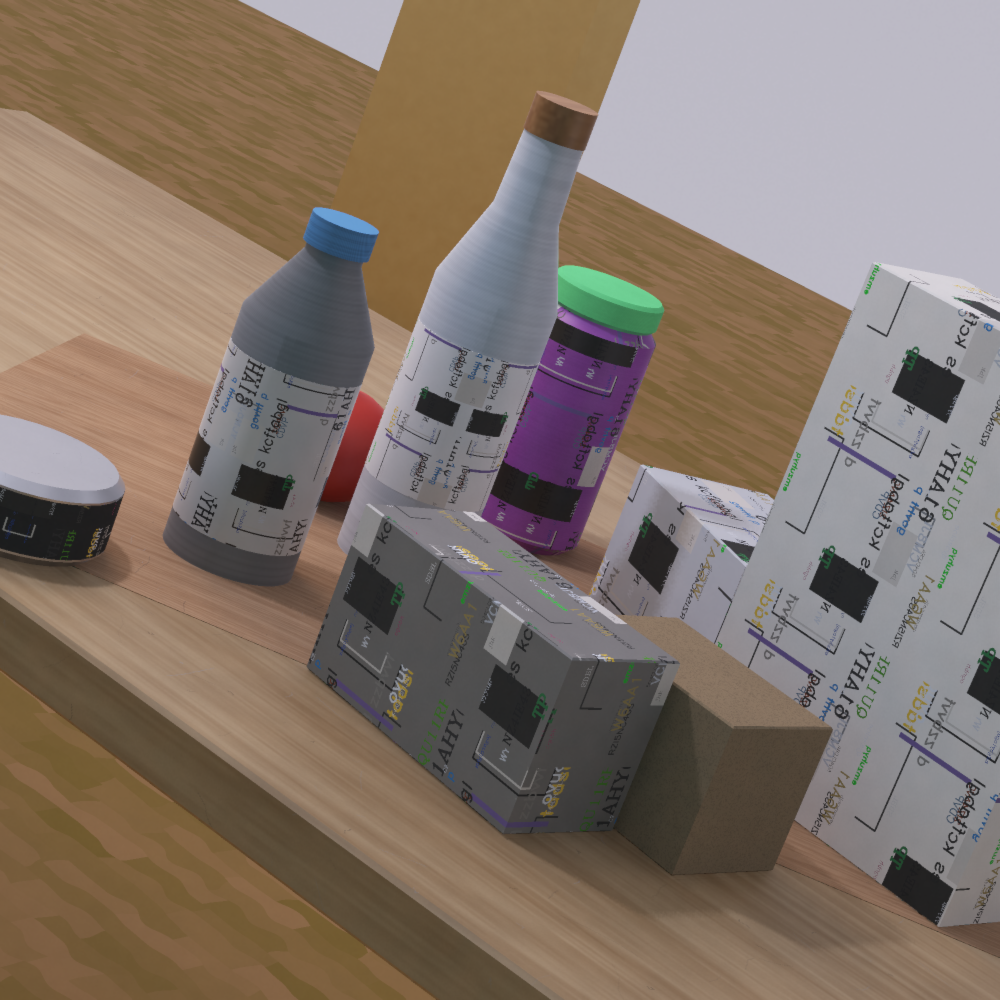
If you stretched a string from the jar at (574, 411) straight to the box at (491, 670), how long would it be (m)?
=> Roughly 0.33 metres
What's the camera's distance to the jar at (574, 411) (m)?
=> Roughly 1.35 metres
Length of the straight line joining the bottle at (479, 334) and the spot at (978, 738) (m)?
=> Roughly 0.30 metres
Please verify whether the lens is less than 0.4 metres from the box at (491, 670).
=> No
